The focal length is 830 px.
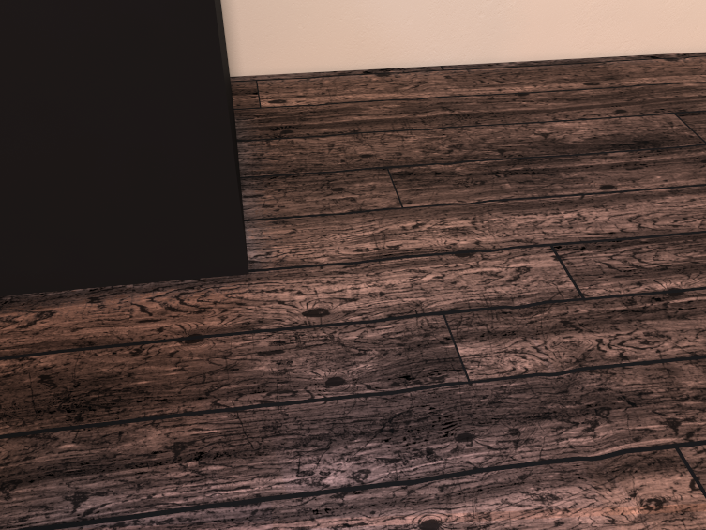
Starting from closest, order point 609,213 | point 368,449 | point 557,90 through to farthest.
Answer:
point 368,449 → point 609,213 → point 557,90

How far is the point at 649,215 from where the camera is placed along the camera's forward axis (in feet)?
6.48

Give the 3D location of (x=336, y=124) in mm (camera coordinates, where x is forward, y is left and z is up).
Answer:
(2388, 47, 403)

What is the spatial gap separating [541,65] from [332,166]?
3.22 feet

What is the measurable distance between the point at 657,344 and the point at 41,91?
122 centimetres

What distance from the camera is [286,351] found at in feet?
5.22

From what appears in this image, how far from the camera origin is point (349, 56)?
8.81 ft

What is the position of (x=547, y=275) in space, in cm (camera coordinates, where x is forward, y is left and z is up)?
(178, -42, -2)

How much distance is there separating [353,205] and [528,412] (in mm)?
760

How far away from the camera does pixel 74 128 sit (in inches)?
59.6

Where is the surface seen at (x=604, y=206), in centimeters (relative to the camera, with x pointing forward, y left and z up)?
(201, -61, 14)

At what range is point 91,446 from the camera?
141cm

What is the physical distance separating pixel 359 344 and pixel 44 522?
62 centimetres

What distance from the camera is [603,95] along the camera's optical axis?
255cm

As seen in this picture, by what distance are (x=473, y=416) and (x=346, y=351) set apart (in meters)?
0.28

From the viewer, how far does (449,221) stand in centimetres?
196

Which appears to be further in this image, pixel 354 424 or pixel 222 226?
pixel 222 226

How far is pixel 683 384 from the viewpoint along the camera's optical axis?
1503mm

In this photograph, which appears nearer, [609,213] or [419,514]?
[419,514]

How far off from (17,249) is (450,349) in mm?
871

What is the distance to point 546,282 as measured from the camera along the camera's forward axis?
176 cm

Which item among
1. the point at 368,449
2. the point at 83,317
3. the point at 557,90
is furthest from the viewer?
the point at 557,90

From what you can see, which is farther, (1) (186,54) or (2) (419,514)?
(1) (186,54)
